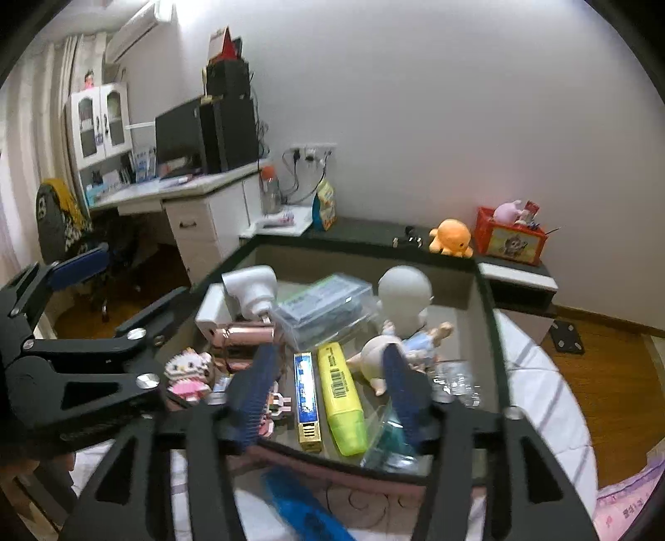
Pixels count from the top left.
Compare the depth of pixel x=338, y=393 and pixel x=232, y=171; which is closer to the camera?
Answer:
pixel x=338, y=393
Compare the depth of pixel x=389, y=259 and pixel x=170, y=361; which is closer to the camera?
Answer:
pixel x=170, y=361
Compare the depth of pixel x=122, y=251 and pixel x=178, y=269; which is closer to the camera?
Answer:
pixel x=122, y=251
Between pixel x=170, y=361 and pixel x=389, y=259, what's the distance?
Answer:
25.3 centimetres
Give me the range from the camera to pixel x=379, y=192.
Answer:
120.5 centimetres
